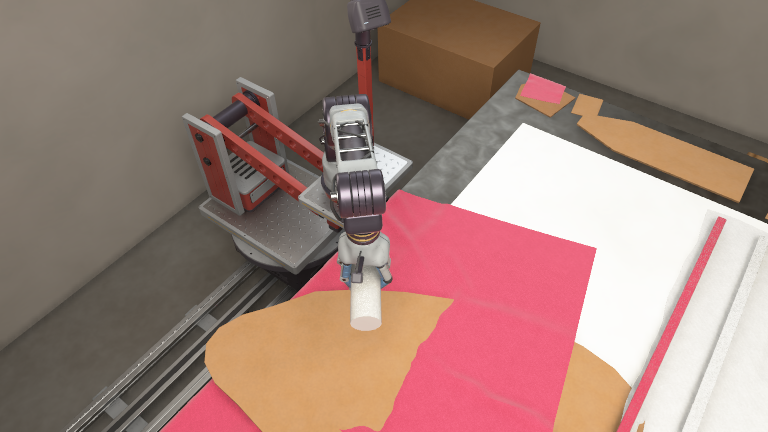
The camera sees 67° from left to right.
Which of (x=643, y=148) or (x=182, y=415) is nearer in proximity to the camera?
(x=182, y=415)

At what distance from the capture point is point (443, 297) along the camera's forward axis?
1404 millimetres

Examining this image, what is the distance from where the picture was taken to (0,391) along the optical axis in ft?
6.679

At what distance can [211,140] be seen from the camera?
1937 mm

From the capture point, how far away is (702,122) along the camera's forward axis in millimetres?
2936

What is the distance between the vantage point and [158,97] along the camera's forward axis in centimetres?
221.9

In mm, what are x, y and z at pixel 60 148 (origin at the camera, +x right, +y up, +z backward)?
(-1100, 230, -1978)

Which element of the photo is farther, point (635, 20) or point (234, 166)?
point (635, 20)

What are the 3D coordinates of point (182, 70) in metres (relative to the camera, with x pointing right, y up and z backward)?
(-0.781, 0.564, -2.255)

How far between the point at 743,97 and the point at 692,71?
258mm

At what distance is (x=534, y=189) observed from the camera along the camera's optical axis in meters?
1.639

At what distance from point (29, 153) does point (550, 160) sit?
165.7 centimetres

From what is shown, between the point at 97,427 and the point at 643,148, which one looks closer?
the point at 643,148

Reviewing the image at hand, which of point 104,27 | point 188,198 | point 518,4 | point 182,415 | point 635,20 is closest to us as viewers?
point 182,415

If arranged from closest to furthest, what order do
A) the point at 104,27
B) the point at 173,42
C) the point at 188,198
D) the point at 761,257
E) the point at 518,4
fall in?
the point at 761,257 < the point at 104,27 < the point at 173,42 < the point at 188,198 < the point at 518,4

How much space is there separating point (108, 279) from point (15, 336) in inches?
14.61

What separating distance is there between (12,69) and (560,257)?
5.474 feet

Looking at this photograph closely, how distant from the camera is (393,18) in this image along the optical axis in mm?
2971

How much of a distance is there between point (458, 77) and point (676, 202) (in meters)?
1.464

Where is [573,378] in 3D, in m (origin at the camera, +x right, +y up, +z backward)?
(0.409, -0.351, -1.255)

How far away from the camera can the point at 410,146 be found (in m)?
2.848

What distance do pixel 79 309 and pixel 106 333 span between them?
6.89 inches

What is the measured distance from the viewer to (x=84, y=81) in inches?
76.41
